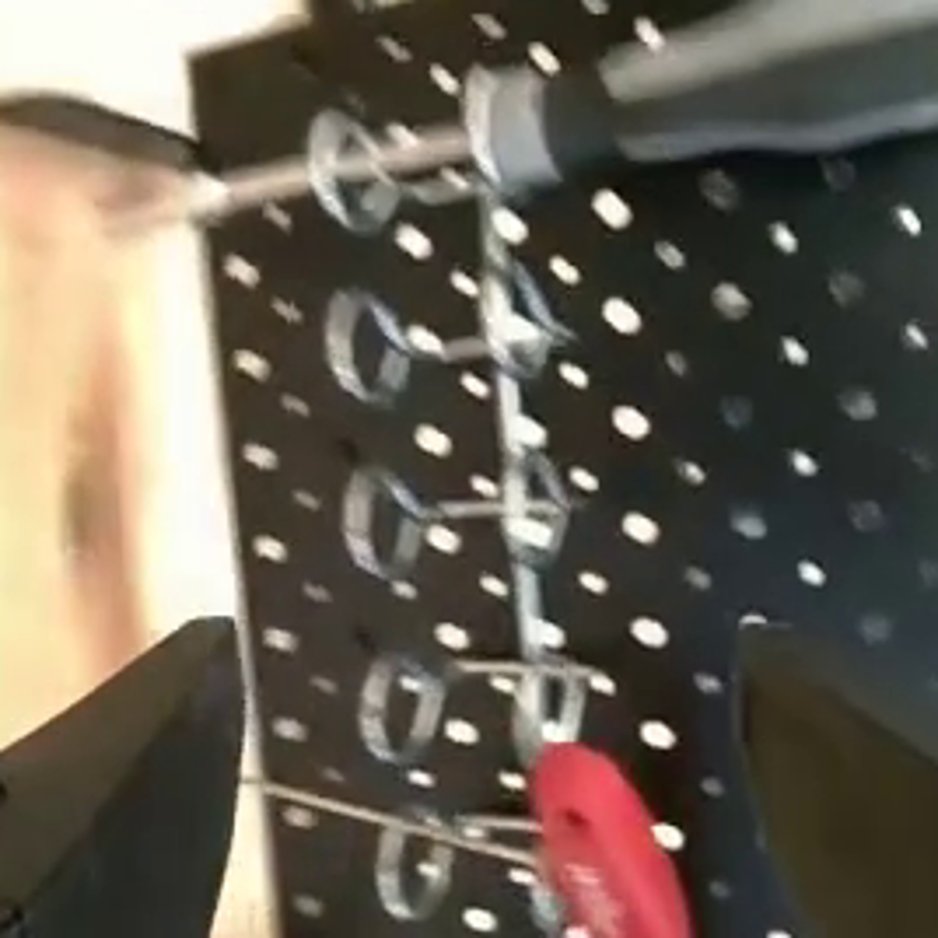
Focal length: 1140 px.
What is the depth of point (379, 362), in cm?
29.5
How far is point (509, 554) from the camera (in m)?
0.289
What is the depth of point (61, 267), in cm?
30.0
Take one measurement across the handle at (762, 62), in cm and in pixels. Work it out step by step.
True size ≈ 3.0 cm
Opposite edges: (748, 2), (784, 152)
Size in the image = √((784 − 748)² + (152 − 2)²) = 154 px
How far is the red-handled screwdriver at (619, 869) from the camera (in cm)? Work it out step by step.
True size ≈ 2.3 cm
Opposite edges: (559, 895), (662, 851)
Size in the image = √((662 − 559)² + (895 − 851)²) = 112 px
Depth = focal length × true size ÷ size in the image = 1140 × 2.3 ÷ 112 = 23.4 cm
